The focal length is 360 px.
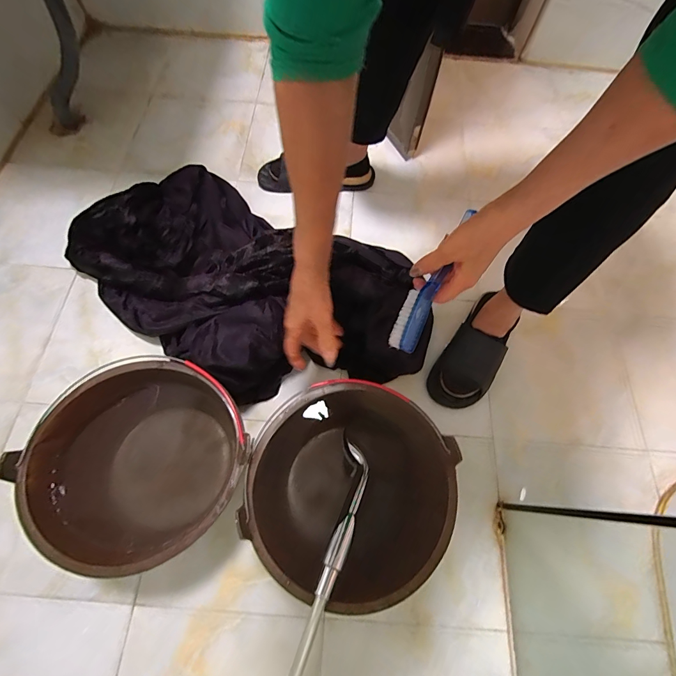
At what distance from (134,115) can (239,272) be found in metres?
0.72

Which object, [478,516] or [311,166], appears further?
[478,516]

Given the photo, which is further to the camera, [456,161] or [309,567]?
[456,161]

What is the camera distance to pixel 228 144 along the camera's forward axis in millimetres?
967

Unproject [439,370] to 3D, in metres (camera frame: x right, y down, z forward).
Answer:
(0.206, 0.065, 0.729)

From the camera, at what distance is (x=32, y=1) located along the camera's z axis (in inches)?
32.51

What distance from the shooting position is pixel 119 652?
538mm

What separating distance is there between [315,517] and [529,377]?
506mm

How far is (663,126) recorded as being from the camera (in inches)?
11.68

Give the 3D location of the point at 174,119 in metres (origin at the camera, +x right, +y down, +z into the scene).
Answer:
(-0.461, -0.616, 1.016)

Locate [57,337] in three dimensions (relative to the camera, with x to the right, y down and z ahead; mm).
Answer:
(-568, -2, 731)

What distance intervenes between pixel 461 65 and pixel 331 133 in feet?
3.34

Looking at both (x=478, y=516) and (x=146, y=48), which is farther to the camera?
(x=146, y=48)

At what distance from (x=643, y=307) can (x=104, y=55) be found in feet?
5.29

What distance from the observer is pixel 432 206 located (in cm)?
91.2

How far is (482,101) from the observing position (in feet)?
3.53

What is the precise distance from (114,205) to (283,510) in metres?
0.75

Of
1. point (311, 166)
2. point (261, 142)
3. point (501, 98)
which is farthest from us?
point (501, 98)

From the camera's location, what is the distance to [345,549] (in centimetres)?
44.8

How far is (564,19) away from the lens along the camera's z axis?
1048mm

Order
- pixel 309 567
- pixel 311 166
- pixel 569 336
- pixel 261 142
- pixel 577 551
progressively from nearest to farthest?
pixel 311 166 < pixel 309 567 < pixel 577 551 < pixel 569 336 < pixel 261 142

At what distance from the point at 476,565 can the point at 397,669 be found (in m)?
0.20

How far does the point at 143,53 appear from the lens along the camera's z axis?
3.619 feet
